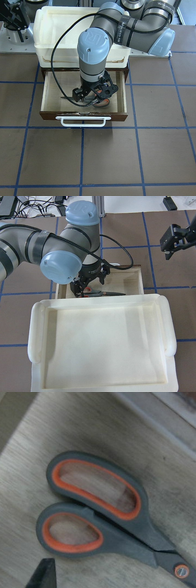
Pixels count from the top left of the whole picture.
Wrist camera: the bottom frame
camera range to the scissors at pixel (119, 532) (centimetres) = 17.8
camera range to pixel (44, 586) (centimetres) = 12.1
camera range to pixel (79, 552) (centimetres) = 18.5
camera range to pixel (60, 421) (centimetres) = 17.5
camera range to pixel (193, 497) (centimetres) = 17.8
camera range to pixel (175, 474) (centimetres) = 17.6
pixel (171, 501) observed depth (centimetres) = 18.0
